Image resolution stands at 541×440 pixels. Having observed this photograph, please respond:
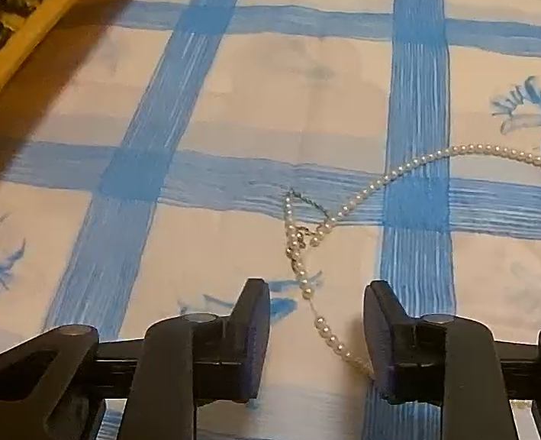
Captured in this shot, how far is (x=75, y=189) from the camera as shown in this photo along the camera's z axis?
9.04 inches

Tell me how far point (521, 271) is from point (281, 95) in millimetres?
130

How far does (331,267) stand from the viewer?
0.655 feet

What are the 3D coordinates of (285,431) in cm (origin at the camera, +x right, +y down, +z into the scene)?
(0.4, 6.5, 16.6)

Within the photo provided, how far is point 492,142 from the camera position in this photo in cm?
22.8

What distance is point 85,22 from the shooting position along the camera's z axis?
30.2cm

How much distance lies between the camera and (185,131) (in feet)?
0.802

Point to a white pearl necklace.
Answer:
[471,153]

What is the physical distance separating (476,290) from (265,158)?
0.324 ft

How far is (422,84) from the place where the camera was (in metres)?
0.252

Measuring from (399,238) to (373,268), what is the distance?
0.052 feet

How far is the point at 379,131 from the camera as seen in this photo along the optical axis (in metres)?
0.236

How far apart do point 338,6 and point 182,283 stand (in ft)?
0.586

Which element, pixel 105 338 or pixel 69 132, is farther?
pixel 69 132

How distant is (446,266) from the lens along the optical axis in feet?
0.641

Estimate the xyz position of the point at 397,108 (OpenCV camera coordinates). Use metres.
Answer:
(0.056, -0.048, 0.243)

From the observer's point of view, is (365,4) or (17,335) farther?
(365,4)

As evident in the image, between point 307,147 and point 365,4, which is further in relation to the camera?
point 365,4
